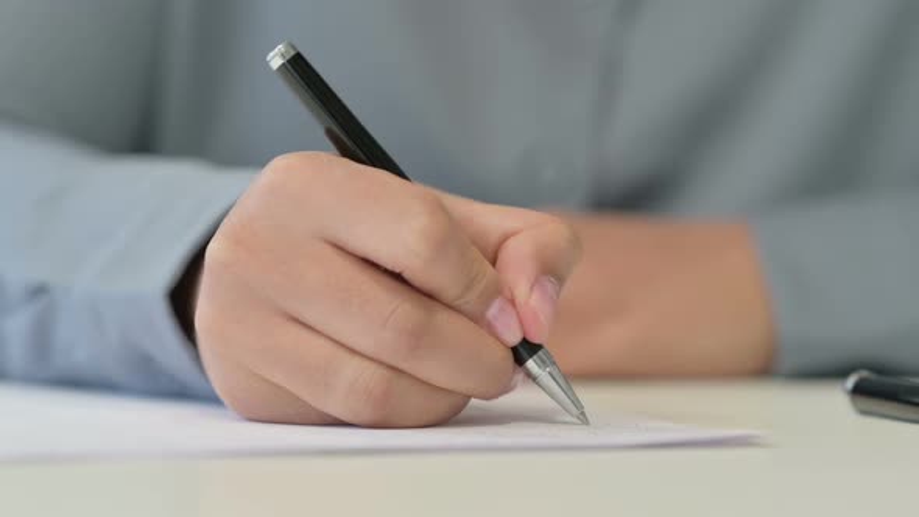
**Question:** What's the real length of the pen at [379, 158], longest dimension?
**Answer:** 12.8 cm

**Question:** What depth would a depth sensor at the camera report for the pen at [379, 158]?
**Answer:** 51.3 cm

